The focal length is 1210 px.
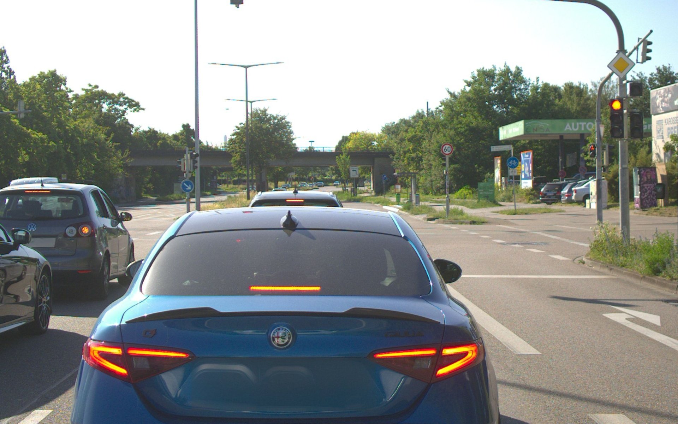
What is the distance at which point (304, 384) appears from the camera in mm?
4602

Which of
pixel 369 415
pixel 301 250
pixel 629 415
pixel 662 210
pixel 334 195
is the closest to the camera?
pixel 369 415

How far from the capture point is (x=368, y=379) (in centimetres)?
466

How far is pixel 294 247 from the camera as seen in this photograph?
4.87 m

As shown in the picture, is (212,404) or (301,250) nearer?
(212,404)

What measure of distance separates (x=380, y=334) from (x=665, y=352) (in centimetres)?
771

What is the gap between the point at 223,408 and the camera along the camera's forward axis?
4.44 meters

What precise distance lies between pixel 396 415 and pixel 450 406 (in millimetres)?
210

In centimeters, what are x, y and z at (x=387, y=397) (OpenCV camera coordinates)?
(19, 72, 464)

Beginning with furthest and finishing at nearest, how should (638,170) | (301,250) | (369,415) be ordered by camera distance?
(638,170) > (301,250) > (369,415)

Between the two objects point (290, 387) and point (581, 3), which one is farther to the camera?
point (581, 3)

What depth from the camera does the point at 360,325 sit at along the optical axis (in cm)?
460

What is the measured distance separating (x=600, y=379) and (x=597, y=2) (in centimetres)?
1611

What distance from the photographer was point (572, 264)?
2459cm

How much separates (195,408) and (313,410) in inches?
17.8

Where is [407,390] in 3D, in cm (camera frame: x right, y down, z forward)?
(27, 68, 458)

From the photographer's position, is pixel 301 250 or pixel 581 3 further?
pixel 581 3

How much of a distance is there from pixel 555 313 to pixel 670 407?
6.71 m

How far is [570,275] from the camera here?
21628mm

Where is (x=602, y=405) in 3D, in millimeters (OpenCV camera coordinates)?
(1919, 1413, 8716)

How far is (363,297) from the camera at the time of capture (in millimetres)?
4654

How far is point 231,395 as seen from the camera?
4579 mm

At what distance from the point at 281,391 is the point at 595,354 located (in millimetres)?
7491
